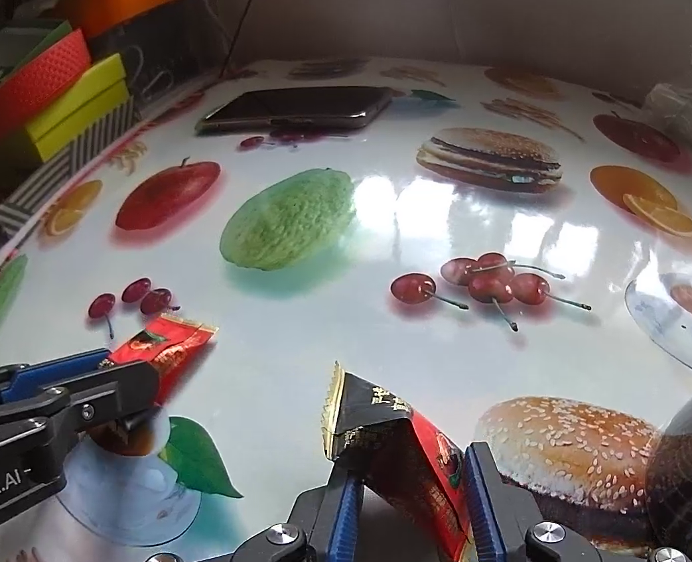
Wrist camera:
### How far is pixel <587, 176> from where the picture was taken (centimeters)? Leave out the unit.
22.7

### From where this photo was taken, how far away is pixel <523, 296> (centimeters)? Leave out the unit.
16.5

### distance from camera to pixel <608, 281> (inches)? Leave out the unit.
6.5

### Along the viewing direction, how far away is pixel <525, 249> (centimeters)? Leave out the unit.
18.5

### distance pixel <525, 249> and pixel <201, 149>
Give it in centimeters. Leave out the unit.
26.6

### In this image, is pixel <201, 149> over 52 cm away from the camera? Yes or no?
no

